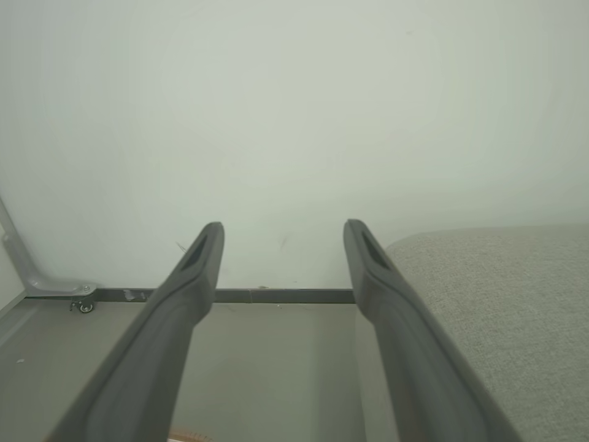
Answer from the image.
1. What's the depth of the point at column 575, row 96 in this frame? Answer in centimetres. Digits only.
56.7
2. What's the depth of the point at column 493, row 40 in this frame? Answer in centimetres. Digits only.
53.9
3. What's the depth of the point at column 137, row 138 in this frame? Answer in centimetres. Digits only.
65.6
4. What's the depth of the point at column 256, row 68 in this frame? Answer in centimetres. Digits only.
58.3
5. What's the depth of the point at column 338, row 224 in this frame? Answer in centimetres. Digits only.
71.5
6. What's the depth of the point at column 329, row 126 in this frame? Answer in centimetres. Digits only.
62.2
